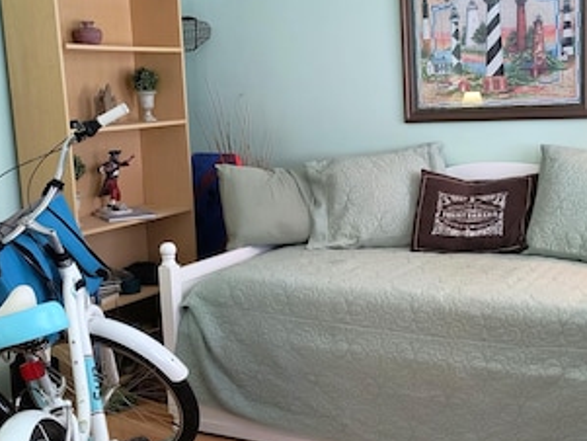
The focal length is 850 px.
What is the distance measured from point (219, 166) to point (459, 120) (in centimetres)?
104

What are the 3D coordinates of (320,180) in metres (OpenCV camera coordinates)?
(0.12, -0.17, 3.64)

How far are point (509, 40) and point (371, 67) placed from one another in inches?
25.9

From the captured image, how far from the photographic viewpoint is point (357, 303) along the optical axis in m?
2.80

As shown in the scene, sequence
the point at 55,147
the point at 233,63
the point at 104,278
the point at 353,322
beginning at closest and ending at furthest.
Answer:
the point at 104,278, the point at 353,322, the point at 55,147, the point at 233,63

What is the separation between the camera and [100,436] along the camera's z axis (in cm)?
200

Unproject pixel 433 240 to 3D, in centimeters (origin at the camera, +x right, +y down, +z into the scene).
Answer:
(55, 8, 328)

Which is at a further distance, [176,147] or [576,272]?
[176,147]

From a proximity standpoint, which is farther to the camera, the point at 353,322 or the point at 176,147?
the point at 176,147

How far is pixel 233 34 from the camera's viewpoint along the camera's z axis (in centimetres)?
418

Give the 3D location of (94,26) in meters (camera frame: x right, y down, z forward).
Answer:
(-0.84, -0.82, 3.71)

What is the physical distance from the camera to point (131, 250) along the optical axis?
13.7 feet

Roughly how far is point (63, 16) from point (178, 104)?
2.03ft

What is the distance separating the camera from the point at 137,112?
403cm

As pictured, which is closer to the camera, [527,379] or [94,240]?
[527,379]

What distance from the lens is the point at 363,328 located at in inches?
109

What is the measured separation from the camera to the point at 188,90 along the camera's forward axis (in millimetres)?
4412

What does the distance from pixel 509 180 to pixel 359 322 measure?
948mm

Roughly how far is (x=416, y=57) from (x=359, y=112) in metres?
0.38

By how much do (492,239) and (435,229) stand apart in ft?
0.76

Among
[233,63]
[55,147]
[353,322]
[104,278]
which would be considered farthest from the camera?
[233,63]

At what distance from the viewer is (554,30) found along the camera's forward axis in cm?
332

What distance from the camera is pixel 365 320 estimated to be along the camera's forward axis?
109 inches
